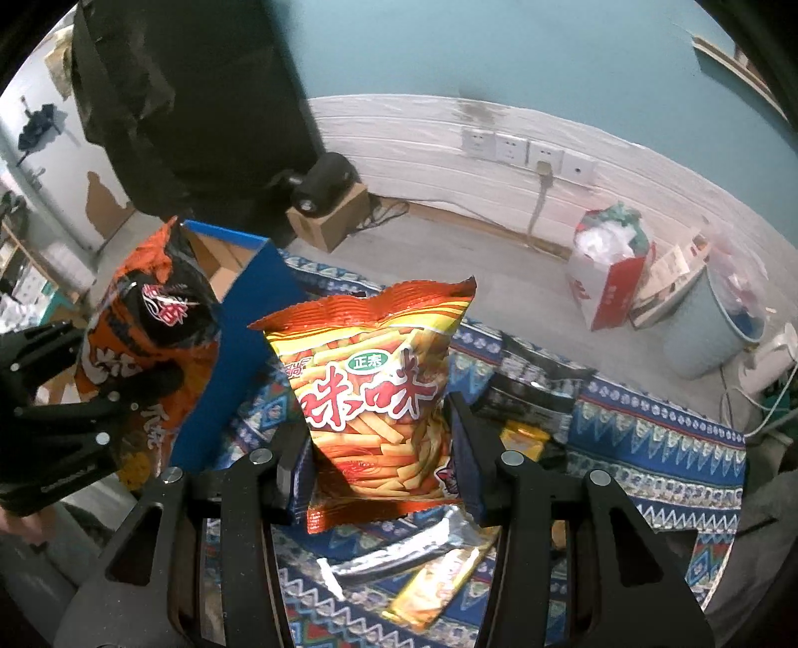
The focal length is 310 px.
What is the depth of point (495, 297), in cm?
77.3
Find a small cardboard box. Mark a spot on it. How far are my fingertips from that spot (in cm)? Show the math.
Where the fingertips would meet: at (388, 407), depth: about 12.9 cm
Small cardboard box: at (325, 233), depth: about 90.3 cm
Forward = object depth - fingertip depth = 90.3 - 12.9 = 77.4 cm
Right of the fingertips: about -18.7 cm
Down from the fingertips: about -31.1 cm
Total distance = sqrt(forward^2 + right^2 + down^2) = sqrt(77.4^2 + (-18.7)^2 + (-31.1)^2) = 85.5 cm
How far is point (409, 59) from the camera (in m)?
0.533
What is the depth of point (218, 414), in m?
0.300
